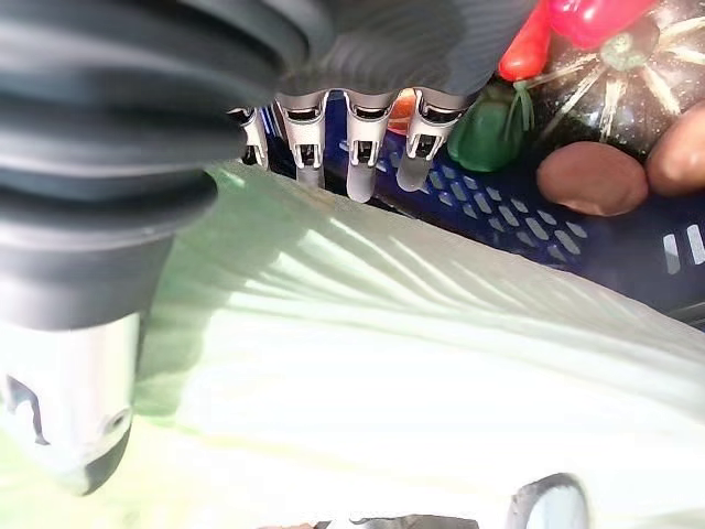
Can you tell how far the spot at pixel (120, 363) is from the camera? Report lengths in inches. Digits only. 2.4
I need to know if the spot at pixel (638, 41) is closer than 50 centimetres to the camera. Yes.
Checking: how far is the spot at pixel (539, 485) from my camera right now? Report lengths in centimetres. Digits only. 9.5
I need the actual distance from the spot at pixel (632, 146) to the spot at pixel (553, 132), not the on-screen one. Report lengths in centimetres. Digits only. 7.0
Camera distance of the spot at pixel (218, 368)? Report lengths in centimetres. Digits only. 8.6
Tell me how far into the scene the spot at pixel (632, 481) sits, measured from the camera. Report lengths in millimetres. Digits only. 90
